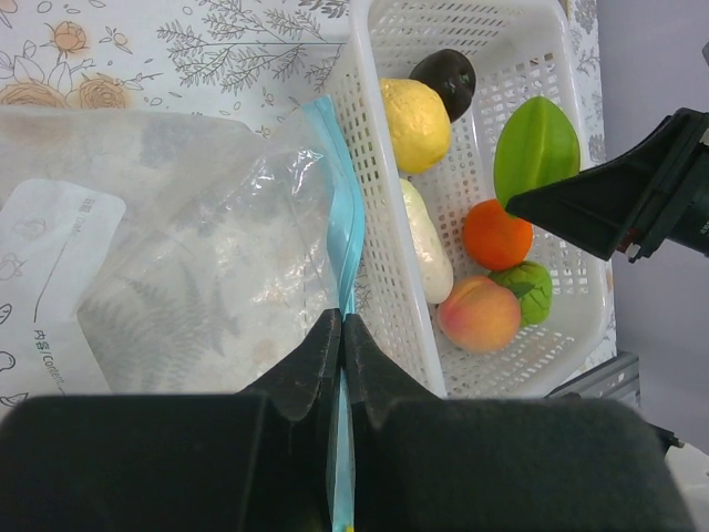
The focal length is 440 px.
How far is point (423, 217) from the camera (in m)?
0.359
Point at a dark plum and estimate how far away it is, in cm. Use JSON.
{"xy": [448, 78], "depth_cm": 38.1}
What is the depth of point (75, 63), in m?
0.275
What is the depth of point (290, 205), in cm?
36.2
